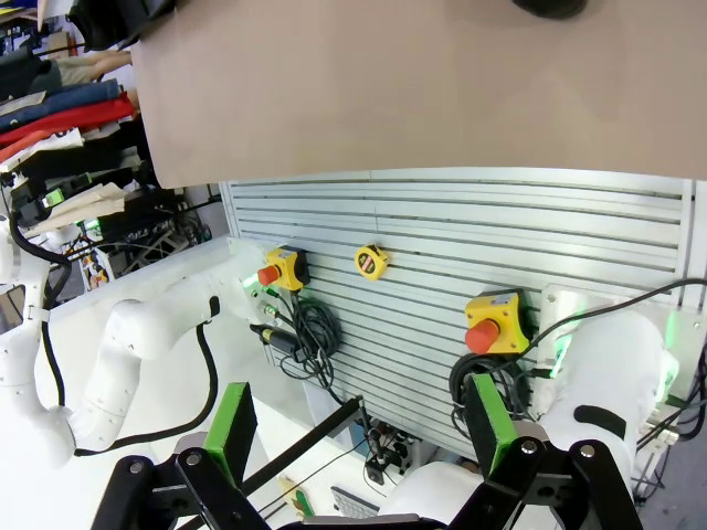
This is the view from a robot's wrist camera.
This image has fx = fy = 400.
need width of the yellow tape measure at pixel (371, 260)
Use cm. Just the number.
6.2
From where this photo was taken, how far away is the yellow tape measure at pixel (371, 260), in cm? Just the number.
71.1
